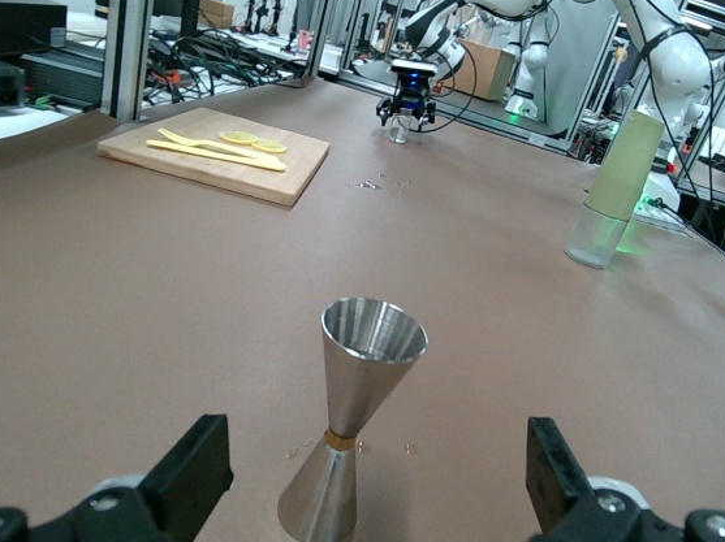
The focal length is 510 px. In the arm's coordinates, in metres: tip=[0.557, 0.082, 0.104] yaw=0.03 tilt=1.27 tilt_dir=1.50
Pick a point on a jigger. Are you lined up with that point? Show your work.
Jigger: at (374, 341)
Where the gripper would land if it went straight down: below the picture
Offset right in the picture: about -0.002 m
Offset up in the picture: about 0.069 m
Picture right, in the arm's axes = (cos(yaw), sin(yaw)) = (cos(0.03), sin(0.03)) = (1.000, 0.030)
Picture up, in the arm's axes = (-sin(yaw), cos(yaw)) = (-0.030, 1.000)
Move = offset right * picture right + offset up * picture up = -0.002 * (1.000, 0.030) + 0.069 * (-0.030, 1.000) = (-0.004, 0.069) m
New position = tip + move = (0.557, 0.082) + (-0.004, 0.069) = (0.553, 0.151) m
Distance to move = sqrt((-0.004)^2 + 0.069^2) = 0.069 m
Lined up (within 0.02 m)? 0.069 >= 0.02, so no
